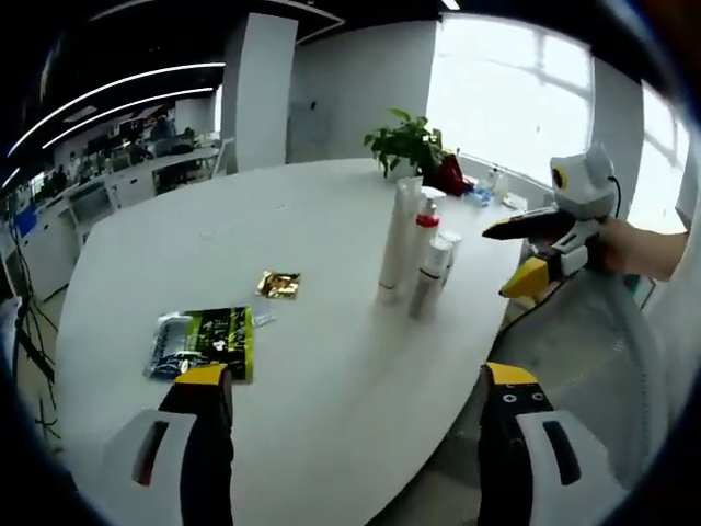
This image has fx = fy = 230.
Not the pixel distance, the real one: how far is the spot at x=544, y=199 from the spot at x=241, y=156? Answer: 3009 millimeters.
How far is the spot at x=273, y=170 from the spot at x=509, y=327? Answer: 1139 millimeters.
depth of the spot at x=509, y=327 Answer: 294 millimeters.
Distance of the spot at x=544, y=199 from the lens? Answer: 1081 millimeters.
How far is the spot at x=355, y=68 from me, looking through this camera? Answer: 2242 millimeters.
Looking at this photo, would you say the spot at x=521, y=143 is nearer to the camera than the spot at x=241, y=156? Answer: Yes.
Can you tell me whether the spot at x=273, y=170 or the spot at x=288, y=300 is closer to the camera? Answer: The spot at x=288, y=300.
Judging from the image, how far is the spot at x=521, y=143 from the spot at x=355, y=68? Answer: 2217 millimeters.
